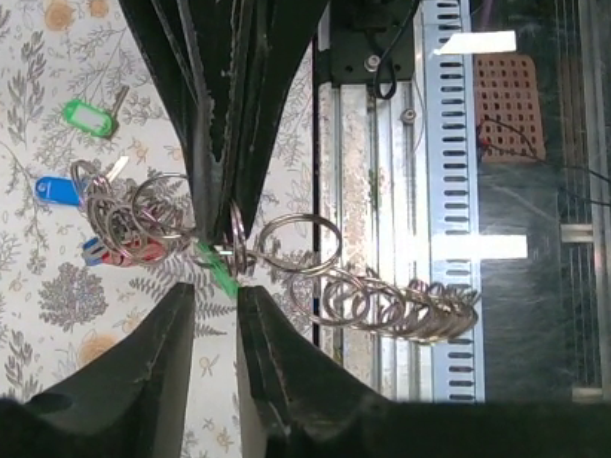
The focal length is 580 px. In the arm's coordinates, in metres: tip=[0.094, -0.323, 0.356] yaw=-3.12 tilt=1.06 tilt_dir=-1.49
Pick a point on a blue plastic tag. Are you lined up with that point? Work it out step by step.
Blue plastic tag: pixel (54, 189)
Spot straight below the gripper: (258, 319)
Offset right in the picture ≈ -0.178 m
Offset up in the picture ≈ 0.113 m
Picture right, in the arm's axes = (cos(yaw), sin(yaw)) = (cos(-3.12), sin(-3.12)) = (-1.000, -0.022)
Picture up, in the arm's axes = (-sin(yaw), cos(yaw)) = (0.022, -1.000)
Move = offset right × picture right + offset up × picture up = -0.178 × (-1.000, -0.022) + 0.113 × (0.022, -1.000) = (0.180, -0.109) m
Target = tip + move = (0.094, -0.323) + (0.180, -0.109) = (0.274, -0.432) m
Distance to move = √(0.180² + (-0.109)²) = 0.210 m
Lined up (within 0.02 m)? 0.210 ≥ 0.02, so no
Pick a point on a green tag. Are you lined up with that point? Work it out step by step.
Green tag: pixel (81, 115)
Spot straight below the gripper: (258, 319)
Offset right in the picture ≈ -0.158 m
Offset up in the picture ≈ 0.182 m
Picture right, in the arm's axes = (cos(yaw), sin(yaw)) = (cos(-3.12), sin(-3.12)) = (-1.000, -0.022)
Picture up, in the arm's axes = (-sin(yaw), cos(yaw)) = (0.022, -1.000)
Move = offset right × picture right + offset up × picture up = -0.158 × (-1.000, -0.022) + 0.182 × (0.022, -1.000) = (0.162, -0.179) m
Target = tip + move = (0.094, -0.323) + (0.162, -0.179) = (0.256, -0.502) m
Distance to move = √(0.162² + (-0.179)²) = 0.241 m
Lined up (within 0.02 m)? 0.241 ≥ 0.02, so no
